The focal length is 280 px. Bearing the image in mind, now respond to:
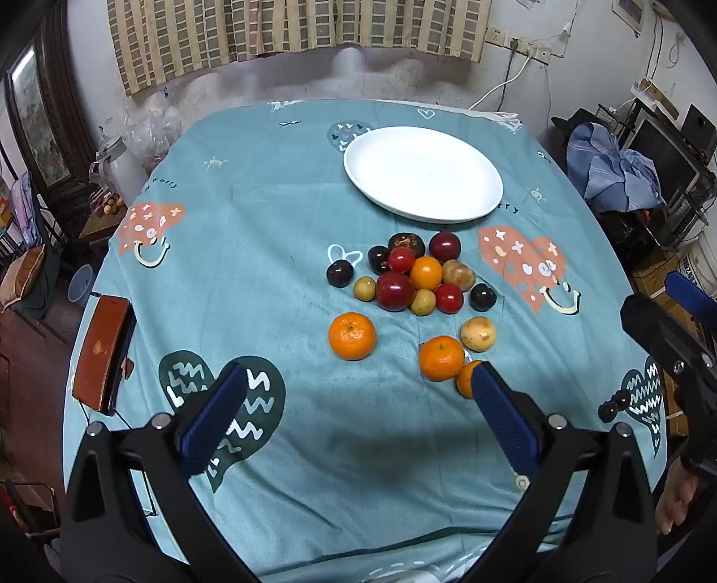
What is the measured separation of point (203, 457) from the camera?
64mm

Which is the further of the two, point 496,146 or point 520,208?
point 496,146

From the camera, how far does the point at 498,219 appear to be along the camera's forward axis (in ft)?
1.225

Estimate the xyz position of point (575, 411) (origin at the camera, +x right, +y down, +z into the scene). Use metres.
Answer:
(0.255, 0.149, 0.221)

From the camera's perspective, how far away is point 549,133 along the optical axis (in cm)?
100.3

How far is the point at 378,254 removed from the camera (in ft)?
0.993

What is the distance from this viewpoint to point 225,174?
409 mm

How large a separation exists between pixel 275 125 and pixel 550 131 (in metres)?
1.344

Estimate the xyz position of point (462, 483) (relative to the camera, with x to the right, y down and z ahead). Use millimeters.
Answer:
(97, 185, 194)

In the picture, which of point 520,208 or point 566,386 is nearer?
point 566,386

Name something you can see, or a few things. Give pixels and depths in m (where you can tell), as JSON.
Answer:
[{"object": "brown phone case", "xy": [101, 354]}, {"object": "yellow fruit", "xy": [478, 333], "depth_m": 0.253}, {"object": "white plate", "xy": [423, 172], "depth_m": 0.422}, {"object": "teal patterned cloth", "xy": [269, 269], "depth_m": 0.317}]

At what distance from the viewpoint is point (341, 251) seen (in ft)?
1.095

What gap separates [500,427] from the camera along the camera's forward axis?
0.255ft

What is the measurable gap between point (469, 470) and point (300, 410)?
0.172 m

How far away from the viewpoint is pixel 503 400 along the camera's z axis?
7.8 cm

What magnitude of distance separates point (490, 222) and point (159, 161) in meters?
1.219

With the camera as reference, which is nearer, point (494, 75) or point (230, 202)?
point (230, 202)

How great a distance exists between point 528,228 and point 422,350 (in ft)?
0.902
